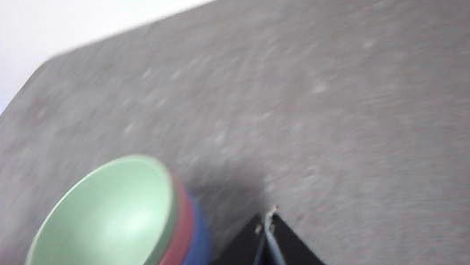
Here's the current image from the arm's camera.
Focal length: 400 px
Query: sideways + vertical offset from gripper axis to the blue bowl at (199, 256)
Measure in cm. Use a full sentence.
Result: Aiming the tool tip at the blue bowl at (199, 256) without moving forward requires 5.6 cm to the left and 13.5 cm down.
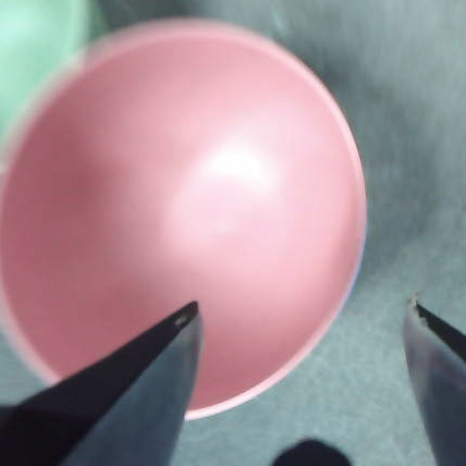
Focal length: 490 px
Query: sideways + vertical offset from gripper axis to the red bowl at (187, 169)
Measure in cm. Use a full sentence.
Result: Aiming the tool tip at the red bowl at (187, 169) without moving forward requires 5.8 cm to the left and 0.6 cm up.
